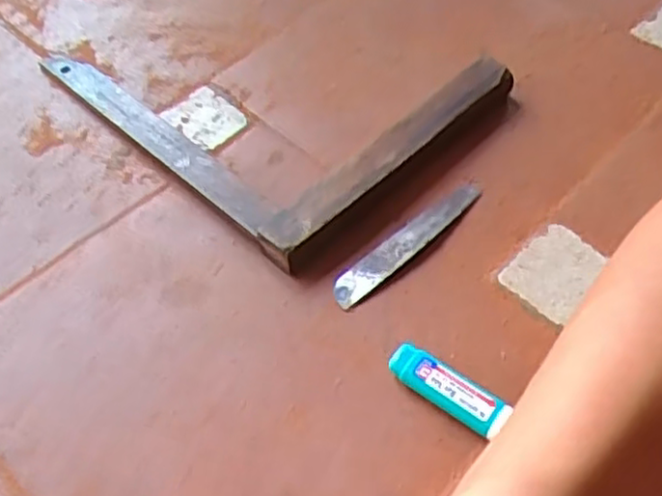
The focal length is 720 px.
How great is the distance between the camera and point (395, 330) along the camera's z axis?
0.463 metres

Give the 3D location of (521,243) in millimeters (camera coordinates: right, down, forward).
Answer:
(135, -3, 506)

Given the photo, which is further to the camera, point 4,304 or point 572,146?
point 572,146

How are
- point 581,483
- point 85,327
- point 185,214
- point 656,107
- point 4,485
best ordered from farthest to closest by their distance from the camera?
point 656,107, point 185,214, point 85,327, point 4,485, point 581,483

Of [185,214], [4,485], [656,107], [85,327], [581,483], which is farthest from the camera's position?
[656,107]

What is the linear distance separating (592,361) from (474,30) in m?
0.489

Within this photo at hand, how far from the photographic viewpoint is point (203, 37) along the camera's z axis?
2.145ft

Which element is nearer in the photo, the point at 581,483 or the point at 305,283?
the point at 581,483

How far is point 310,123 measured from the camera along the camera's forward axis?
0.592m

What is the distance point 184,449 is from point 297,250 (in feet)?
0.477

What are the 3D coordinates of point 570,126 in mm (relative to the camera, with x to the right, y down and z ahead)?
(192, -97, 572)

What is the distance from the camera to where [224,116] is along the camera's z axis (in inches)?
23.13

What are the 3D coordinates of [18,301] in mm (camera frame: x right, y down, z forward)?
(-214, 37, 491)

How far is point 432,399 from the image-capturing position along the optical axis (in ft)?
1.412

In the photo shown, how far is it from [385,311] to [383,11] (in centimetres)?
33.4

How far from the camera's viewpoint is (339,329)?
0.467 metres

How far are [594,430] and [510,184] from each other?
0.355 meters

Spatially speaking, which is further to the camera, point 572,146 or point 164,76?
point 164,76

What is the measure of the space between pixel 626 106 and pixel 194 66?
0.365m

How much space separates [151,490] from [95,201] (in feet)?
0.754

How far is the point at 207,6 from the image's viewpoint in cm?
67.9

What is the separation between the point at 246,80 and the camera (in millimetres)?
600

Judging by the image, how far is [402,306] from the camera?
47.3 cm
